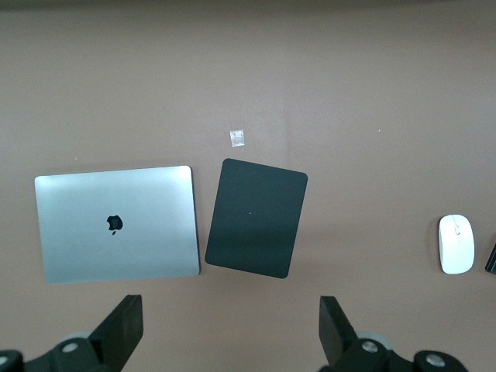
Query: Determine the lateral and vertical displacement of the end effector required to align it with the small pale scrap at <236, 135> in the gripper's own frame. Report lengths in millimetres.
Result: left 16 millimetres, then up 128 millimetres
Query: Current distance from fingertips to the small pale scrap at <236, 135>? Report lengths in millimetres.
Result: approx. 430 millimetres
